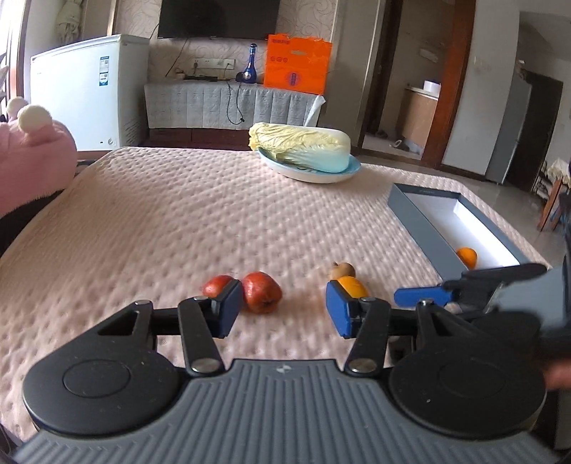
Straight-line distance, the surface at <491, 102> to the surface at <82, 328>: 345.4 cm.
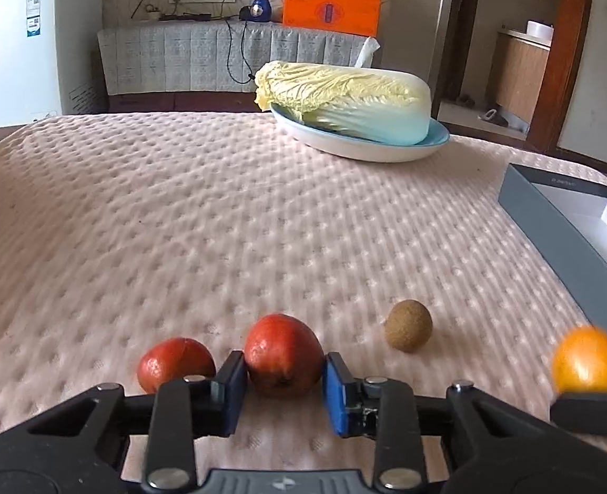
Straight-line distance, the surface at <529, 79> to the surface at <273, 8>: 216.0 cm.
